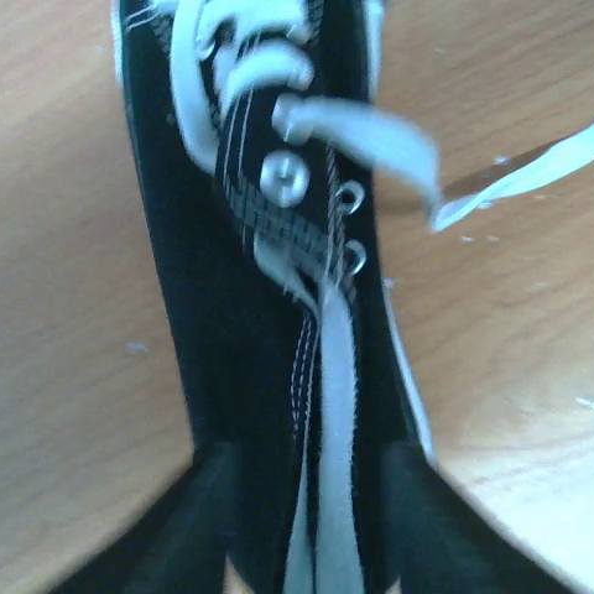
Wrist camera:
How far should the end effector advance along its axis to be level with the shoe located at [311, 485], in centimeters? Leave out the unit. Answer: 0.7
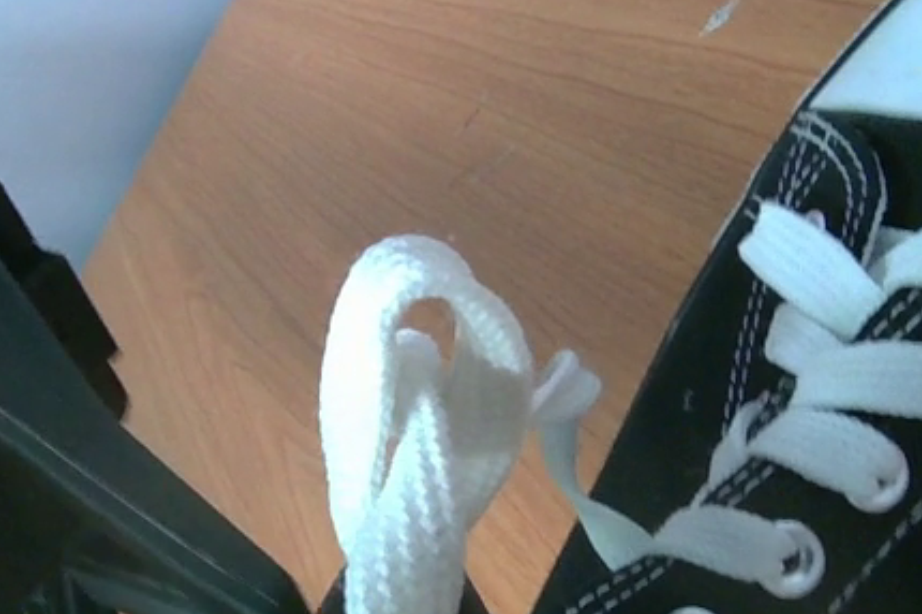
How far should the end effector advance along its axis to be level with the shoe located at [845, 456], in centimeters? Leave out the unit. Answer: 2.5
